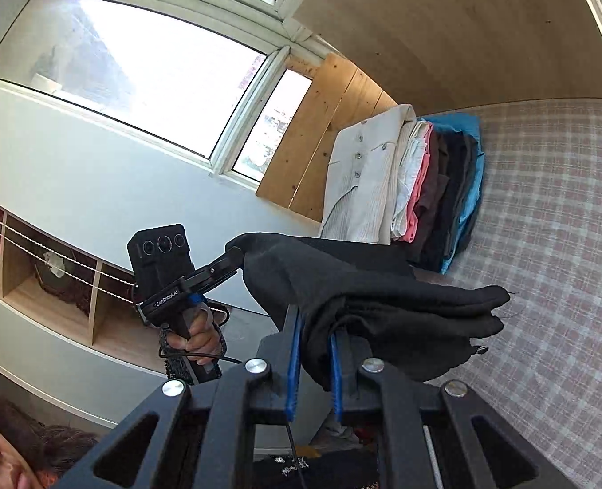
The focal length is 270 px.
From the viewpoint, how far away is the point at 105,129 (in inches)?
20.95

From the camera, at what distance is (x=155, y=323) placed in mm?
217

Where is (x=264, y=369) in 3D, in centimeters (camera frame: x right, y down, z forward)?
(-1.1, 3.7, 7.5)

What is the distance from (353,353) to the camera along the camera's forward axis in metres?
0.09

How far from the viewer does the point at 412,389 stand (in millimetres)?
63

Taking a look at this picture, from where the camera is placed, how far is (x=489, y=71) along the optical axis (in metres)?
0.34

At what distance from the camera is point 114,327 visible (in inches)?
30.65

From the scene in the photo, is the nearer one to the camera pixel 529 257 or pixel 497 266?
pixel 529 257

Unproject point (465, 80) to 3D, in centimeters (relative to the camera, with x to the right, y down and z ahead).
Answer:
(33.2, -33.6, 41.1)

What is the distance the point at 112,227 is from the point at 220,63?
55.7cm

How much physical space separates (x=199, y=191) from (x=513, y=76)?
731 millimetres

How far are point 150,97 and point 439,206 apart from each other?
0.83 m

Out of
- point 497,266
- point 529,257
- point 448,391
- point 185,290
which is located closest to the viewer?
point 448,391

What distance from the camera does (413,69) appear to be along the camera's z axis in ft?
1.51

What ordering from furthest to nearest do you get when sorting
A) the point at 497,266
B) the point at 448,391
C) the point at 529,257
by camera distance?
the point at 497,266, the point at 529,257, the point at 448,391

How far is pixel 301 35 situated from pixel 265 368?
29.89 inches

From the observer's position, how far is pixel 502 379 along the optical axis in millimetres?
257

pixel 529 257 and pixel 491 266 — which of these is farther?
pixel 491 266

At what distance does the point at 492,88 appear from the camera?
37.7 centimetres

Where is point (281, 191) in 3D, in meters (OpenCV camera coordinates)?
(-0.048, -0.133, 0.673)

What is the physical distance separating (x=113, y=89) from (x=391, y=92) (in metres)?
0.83

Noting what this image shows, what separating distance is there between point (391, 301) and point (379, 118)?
0.43m

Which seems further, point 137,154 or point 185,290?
point 137,154
